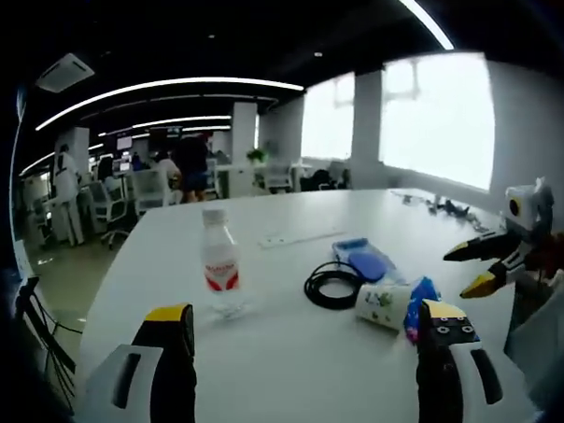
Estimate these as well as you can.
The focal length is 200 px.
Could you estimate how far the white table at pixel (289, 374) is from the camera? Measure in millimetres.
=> 182 mm
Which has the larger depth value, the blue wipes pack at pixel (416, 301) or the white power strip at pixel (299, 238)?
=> The white power strip
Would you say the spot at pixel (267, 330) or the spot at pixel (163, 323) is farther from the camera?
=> The spot at pixel (267, 330)
